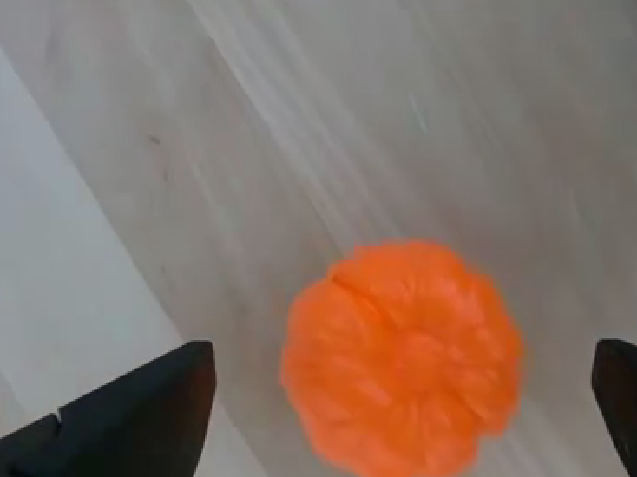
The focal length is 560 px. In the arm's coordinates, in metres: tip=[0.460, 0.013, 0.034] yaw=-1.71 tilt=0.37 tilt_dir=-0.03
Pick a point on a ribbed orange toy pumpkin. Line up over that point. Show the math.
Ribbed orange toy pumpkin: pixel (401, 346)
Spot straight below the gripper: (410, 370)
Offset right in the picture ≈ -0.002 m
Offset up in the picture ≈ 0.005 m
Picture right, in the arm's axes = (cos(yaw), sin(yaw)) = (cos(-1.71), sin(-1.71)) = (-0.139, -0.990)
Picture up, in the arm's axes = (-sin(yaw), cos(yaw)) = (0.990, -0.139)
Move = offset right × picture right + offset up × picture up = -0.002 × (-0.139, -0.990) + 0.005 × (0.990, -0.139) = (0.005, 0.001) m
New position = tip + move = (0.460, 0.013) + (0.005, 0.001) = (0.465, 0.014) m
Length of the move = √(0.005² + 0.001²) = 0.005 m
Lined up before the move (within 0.02 m)? 0.005 < 0.02, so yes
